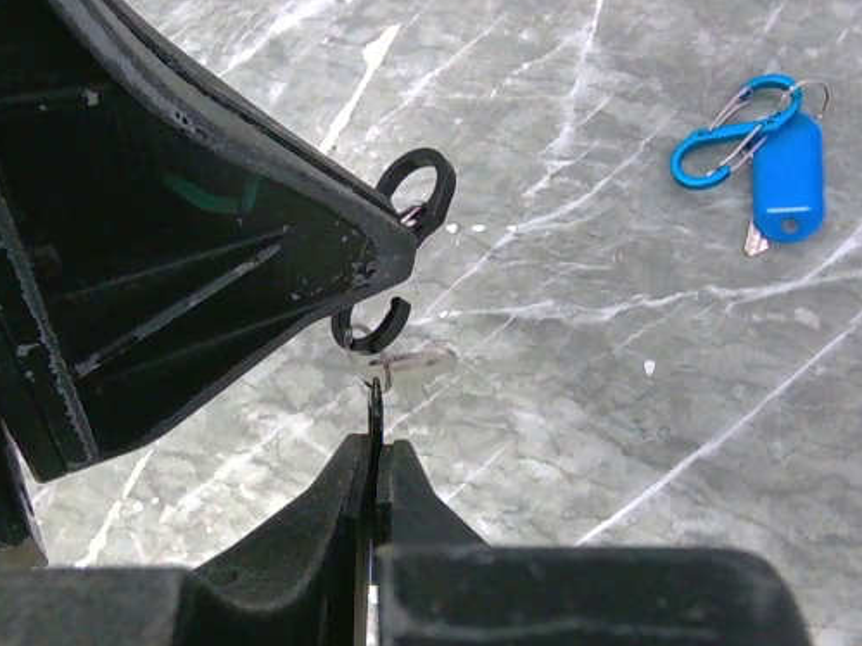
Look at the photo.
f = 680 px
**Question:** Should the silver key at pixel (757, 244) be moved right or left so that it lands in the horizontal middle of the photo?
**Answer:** Left.

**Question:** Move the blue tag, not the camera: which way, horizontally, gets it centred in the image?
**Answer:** Left.

